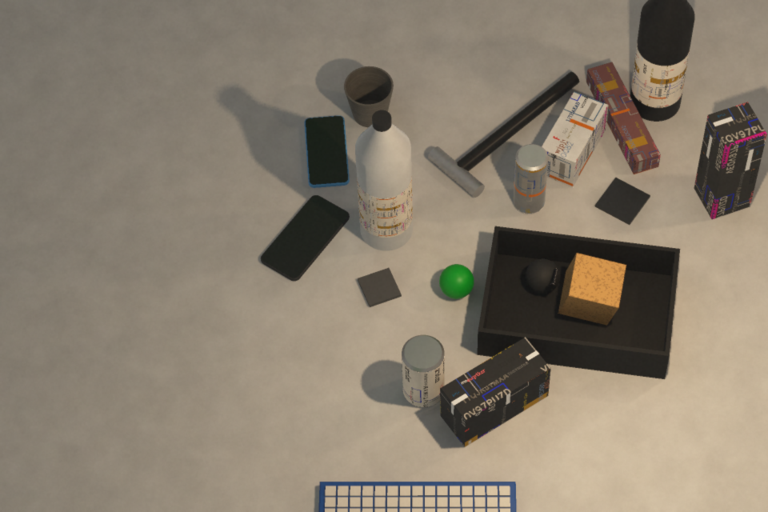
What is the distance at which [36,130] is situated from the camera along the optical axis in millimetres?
3447

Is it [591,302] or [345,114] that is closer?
[591,302]

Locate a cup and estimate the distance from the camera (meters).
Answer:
(368, 93), 3.447 meters

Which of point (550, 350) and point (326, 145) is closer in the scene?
point (550, 350)

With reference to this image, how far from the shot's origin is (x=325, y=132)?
11.219 ft

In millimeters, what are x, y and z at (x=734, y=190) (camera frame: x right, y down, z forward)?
(573, -108, 3258)

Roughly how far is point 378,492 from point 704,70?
0.993m

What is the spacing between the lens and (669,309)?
315.0cm

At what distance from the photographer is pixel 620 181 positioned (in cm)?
335.3

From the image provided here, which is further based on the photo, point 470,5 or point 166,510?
point 470,5

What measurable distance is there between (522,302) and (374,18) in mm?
646

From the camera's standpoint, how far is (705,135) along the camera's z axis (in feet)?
10.543

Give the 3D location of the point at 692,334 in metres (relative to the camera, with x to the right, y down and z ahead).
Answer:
(0.495, 0.127, 3.196)

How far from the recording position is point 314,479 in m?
3.076

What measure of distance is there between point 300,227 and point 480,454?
0.510 m

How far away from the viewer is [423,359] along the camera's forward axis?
9.989ft

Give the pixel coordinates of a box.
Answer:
(592, 289)

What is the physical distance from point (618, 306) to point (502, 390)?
23.6 centimetres

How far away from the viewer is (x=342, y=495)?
304.2cm
